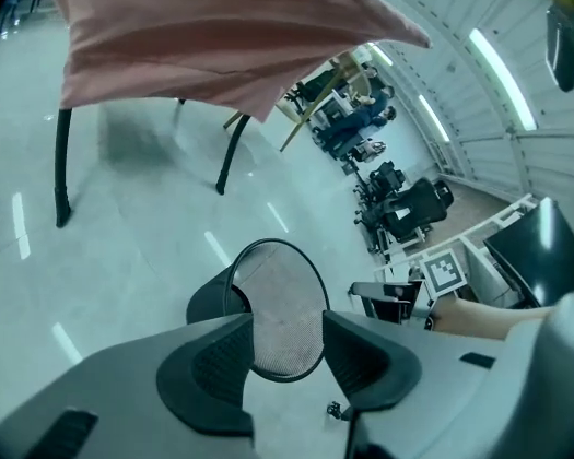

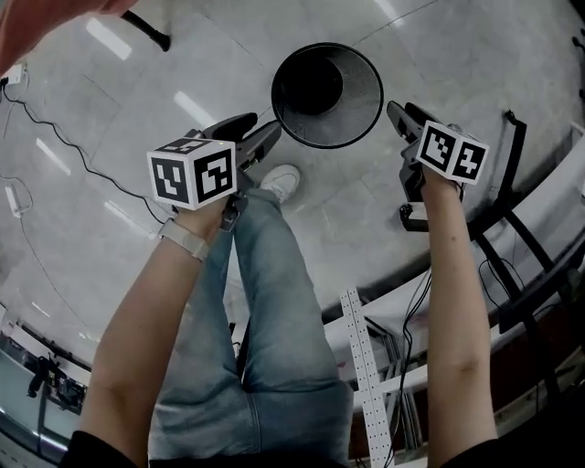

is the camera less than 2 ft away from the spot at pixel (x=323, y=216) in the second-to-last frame no
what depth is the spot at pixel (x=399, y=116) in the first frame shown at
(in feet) around 12.3 ft
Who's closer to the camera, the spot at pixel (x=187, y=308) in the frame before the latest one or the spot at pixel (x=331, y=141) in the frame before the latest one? the spot at pixel (x=187, y=308) in the frame before the latest one
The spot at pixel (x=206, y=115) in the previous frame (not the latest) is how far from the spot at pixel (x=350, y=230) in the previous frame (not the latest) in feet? around 5.2 ft
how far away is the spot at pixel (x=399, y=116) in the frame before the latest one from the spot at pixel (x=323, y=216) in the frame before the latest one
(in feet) around 16.8 ft
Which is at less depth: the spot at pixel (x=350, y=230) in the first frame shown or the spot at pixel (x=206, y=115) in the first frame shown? the spot at pixel (x=206, y=115) in the first frame shown
